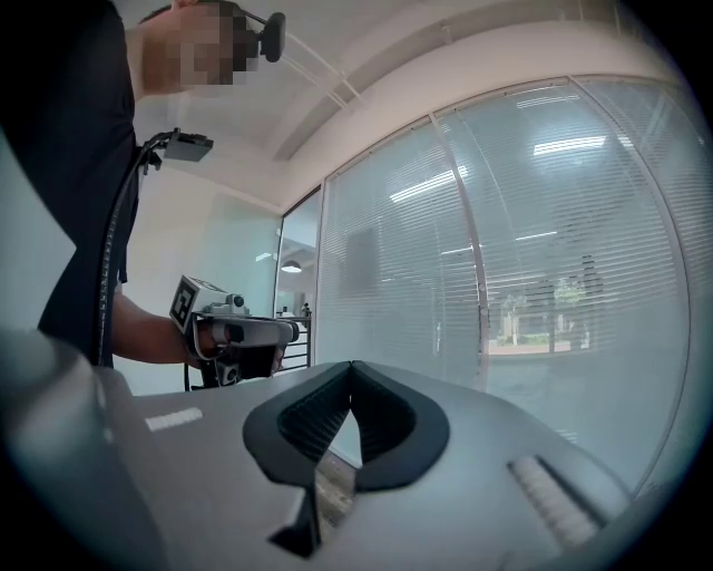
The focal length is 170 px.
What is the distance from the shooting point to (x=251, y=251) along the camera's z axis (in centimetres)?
153.5

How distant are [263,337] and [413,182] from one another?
938 mm

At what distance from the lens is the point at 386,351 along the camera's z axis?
0.77m

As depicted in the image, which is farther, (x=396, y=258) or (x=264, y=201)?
(x=264, y=201)

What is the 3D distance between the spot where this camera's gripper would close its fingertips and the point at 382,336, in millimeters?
733

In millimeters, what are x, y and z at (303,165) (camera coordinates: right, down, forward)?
(-590, -1305, 1630)

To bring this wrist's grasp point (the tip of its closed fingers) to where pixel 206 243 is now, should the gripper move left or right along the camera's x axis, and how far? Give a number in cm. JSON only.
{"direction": "left", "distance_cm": 137.6}

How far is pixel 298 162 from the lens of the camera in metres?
1.75

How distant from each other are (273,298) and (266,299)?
0.07m

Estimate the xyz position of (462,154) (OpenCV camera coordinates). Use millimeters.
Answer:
(522, -621, 622)

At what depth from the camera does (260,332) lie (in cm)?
18.4

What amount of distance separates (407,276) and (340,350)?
22.66 inches

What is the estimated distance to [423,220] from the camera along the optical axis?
2.409 feet

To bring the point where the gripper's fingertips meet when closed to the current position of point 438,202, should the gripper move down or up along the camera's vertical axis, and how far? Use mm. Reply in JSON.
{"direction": "up", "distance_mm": 420}

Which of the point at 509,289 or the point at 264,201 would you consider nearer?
the point at 509,289

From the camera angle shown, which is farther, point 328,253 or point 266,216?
point 266,216

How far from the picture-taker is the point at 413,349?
0.69m

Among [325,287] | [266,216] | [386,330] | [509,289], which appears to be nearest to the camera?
[509,289]

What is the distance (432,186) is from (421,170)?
0.14 meters

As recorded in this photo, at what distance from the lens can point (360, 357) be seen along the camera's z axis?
2.805ft

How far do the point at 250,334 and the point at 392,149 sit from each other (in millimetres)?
1198

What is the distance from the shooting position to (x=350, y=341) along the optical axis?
91.4 cm

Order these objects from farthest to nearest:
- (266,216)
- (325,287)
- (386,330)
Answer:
(266,216), (325,287), (386,330)

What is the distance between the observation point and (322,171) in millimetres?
1331

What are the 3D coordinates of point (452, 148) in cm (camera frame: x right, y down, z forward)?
(49.2, -67.4, 65.2)

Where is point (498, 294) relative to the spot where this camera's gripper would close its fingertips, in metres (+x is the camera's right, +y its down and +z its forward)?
(0.517, -0.005, 0.389)

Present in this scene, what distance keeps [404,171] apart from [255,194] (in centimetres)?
170.7
